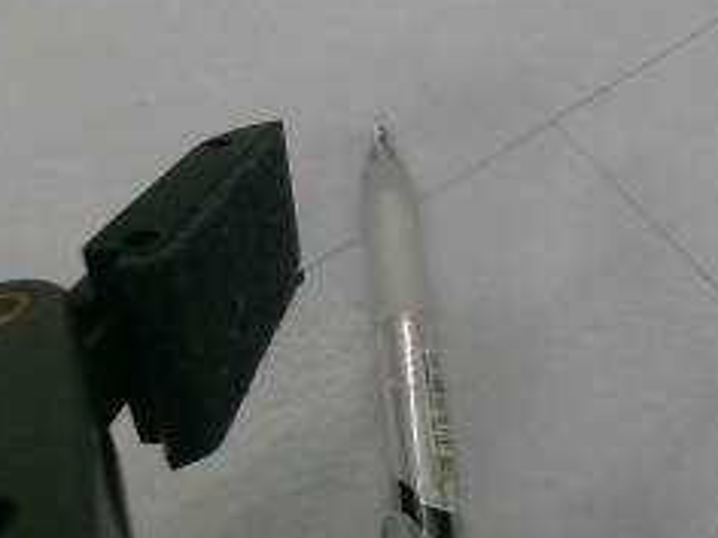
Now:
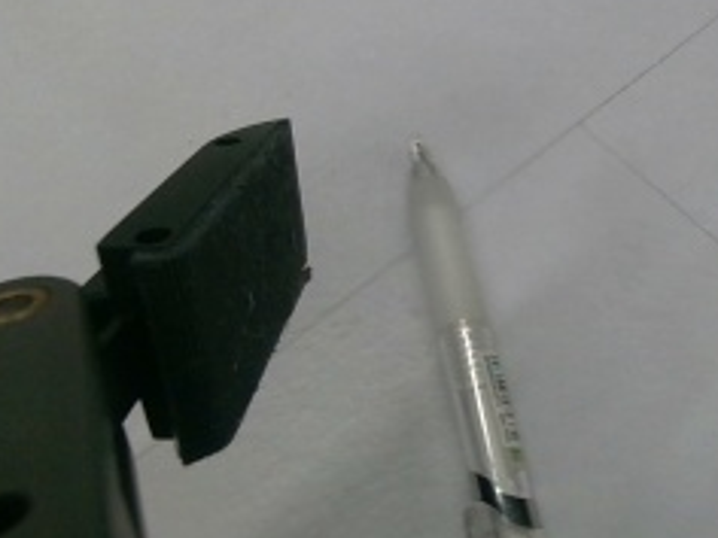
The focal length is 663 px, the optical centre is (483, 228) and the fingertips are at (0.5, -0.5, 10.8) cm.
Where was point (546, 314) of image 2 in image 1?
[495, 315]
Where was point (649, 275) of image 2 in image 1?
[611, 282]
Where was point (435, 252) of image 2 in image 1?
[384, 240]
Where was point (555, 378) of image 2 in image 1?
[497, 384]
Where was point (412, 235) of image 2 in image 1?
[363, 221]
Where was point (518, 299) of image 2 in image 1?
[472, 295]
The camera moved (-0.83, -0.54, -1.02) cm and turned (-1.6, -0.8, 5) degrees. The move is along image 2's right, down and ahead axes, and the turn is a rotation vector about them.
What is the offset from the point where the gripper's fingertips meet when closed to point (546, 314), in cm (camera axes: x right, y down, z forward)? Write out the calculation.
In image 1: (495, 315)
Lens distortion: small
With the camera's turn undone = (495, 315) rotated by (1.6, 0.8, -5) degrees = (511, 295)
Disparity in x = 511 − 546 = -35 px
Pixels from centre = 511 − 483 = 28 px
Depth = (focal length × move right − pixels from centre × move ahead) ÷ disparity = (663 × (-0.83) − 28 × (-1.02)) ÷ (-35) = (-550.29 − (-28.56)) ÷ (-35) = -521.73 ÷ (-35) = 14.9 cm
Right of the camera = (x − centre x) × depth ÷ focal length = (546 − 483) × 14.9 ÷ 663 = 1.4 cm
Down from the camera = (y − centre y) × depth ÷ focal length = (314 − 228) × 14.9 ÷ 663 = 1.9 cm
Offset = (right, down, depth) − fingertips = (1.4, 1.9, 14.9) − (0.5, -0.5, 10.8) = (0.9, 2.4, 4.1) cm
Would closing now pinch that exact spot? no
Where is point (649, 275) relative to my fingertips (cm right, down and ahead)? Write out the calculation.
In image 1: (611, 282)
Lens distortion: small
With the camera's turn undone = (611, 282) rotated by (1.6, 0.8, -5) degrees = (624, 252)
Disparity in x = 624 − 649 = -25 px
Pixels from centre = 624 − 483 = 141 px
Depth = (focal length × move right − pixels from centre × move ahead) ÷ disparity = (663 × (-0.83) − 141 × (-1.02)) ÷ (-25) = (-550.29 − (-143.82)) ÷ (-25) = -406.47 ÷ (-25) = 16.3 cm
Right of the camera = (x − centre x) × depth ÷ focal length = (649 − 483) × 16.3 ÷ 663 = 4.1 cm
Down from the camera = (y − centre y) × depth ÷ focal length = (275 − 228) × 16.3 ÷ 663 = 1.2 cm
Offset = (right, down, depth) − fingertips = (4.1, 1.2, 16.3) − (0.5, -0.5, 10.8) = (3.6, 1.7, 5.5) cm
Would closing now pinch that exact spot? no
